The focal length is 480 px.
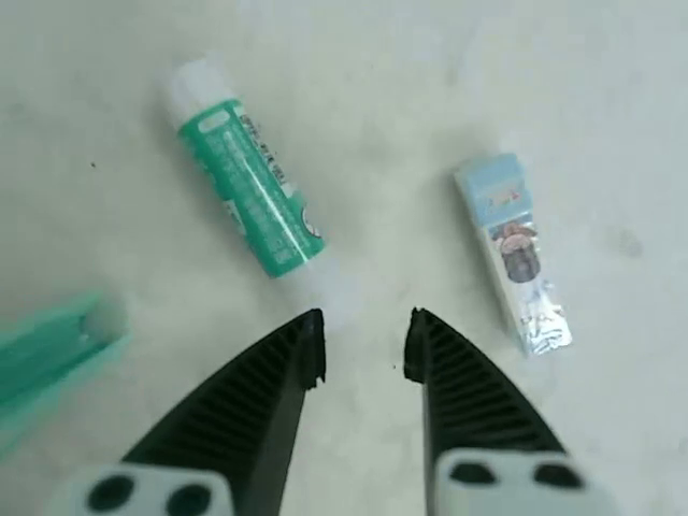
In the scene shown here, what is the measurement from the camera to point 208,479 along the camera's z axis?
0.240 ft

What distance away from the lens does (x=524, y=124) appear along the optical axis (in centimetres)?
14.0

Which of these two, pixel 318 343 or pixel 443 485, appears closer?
pixel 443 485

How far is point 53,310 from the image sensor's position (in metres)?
0.150

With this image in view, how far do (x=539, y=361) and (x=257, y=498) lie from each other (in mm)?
107

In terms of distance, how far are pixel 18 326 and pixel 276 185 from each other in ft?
0.314

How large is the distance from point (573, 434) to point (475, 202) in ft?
0.295

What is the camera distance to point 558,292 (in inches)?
5.89

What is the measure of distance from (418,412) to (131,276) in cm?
10.0

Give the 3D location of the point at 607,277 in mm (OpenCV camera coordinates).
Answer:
(79, 6, 150)

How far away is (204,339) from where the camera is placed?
15.3 centimetres

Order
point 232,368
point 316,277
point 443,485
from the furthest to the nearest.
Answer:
1. point 316,277
2. point 232,368
3. point 443,485

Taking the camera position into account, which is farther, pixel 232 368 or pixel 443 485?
pixel 232 368

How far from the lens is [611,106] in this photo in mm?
138

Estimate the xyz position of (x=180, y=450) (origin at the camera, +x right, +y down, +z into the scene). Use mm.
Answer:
(-30, 33, 83)

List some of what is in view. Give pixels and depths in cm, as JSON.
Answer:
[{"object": "green glue stick", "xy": [248, 182], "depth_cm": 12.7}, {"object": "eraser", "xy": [510, 253], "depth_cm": 13.3}]

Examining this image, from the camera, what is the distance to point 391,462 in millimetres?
164

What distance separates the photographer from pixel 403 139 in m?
0.140
